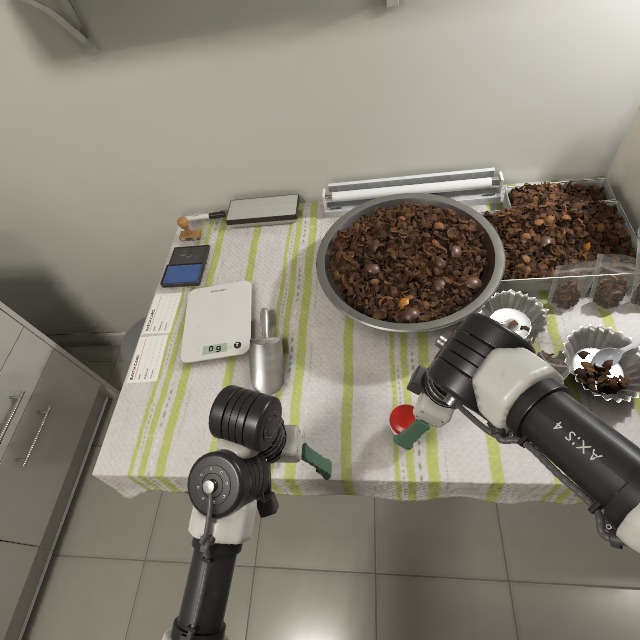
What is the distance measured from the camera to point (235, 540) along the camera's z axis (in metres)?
0.502

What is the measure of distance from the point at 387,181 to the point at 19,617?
1.829 metres

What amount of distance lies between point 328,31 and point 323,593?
5.066 ft

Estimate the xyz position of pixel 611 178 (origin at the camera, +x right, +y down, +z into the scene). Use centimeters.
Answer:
(73.1, -35.5, 105.5)

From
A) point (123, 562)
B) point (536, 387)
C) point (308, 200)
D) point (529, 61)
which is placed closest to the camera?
point (536, 387)

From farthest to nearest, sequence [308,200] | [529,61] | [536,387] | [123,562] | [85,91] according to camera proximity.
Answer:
[123,562] > [308,200] > [85,91] > [529,61] > [536,387]

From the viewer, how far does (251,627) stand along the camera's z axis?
1.320 m

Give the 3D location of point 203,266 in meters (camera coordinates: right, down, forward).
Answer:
(-0.319, -0.147, 1.153)

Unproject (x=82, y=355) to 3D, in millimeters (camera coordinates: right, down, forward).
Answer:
(-1155, 173, 2046)

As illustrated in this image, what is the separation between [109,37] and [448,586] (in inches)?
67.45

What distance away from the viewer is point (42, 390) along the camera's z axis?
1.455m

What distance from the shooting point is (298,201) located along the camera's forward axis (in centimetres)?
121.3

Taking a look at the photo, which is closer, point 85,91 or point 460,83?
point 460,83

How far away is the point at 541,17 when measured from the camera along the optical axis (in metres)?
0.838

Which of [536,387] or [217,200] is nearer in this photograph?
[536,387]

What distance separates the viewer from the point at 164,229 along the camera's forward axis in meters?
1.391

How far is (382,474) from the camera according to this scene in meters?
0.784

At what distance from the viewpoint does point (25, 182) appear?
4.135 ft

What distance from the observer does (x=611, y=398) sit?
2.479 feet

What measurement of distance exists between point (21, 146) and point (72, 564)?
4.604ft

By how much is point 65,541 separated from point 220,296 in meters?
1.222

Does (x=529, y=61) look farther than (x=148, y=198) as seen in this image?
No

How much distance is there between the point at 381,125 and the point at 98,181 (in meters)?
0.833
